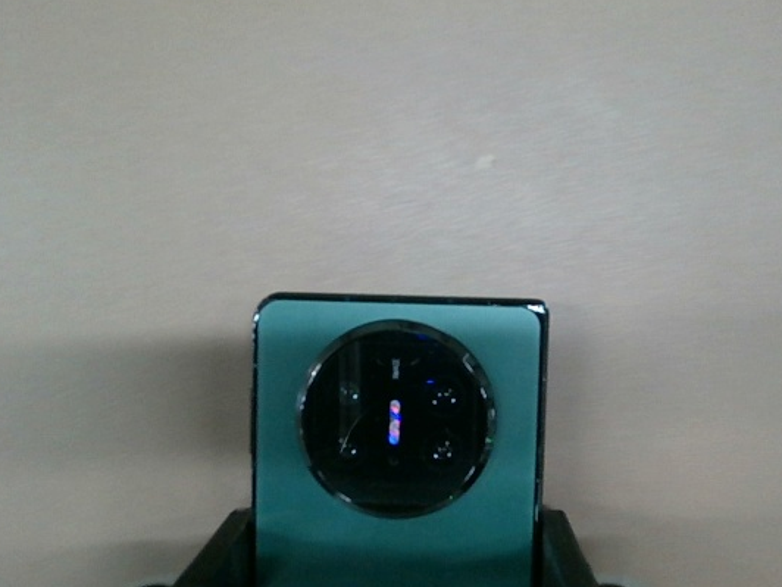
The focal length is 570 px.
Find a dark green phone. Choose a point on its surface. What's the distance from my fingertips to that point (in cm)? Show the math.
Where the fingertips would meet: pixel (396, 532), depth ≈ 16.4 cm
Dark green phone: pixel (396, 436), depth ≈ 13.2 cm
Ahead = object depth - fingertip depth = 13.2 - 16.4 = -3.2 cm
Right of the fingertips ≈ 0.2 cm
Down from the fingertips ≈ -3.5 cm
Distance = √(ahead² + right² + down²) = √((-3.2)² + 0.2² + (-3.5)²) = 4.7 cm
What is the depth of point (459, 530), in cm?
13.5
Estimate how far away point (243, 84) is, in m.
0.14
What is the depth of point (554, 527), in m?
0.14
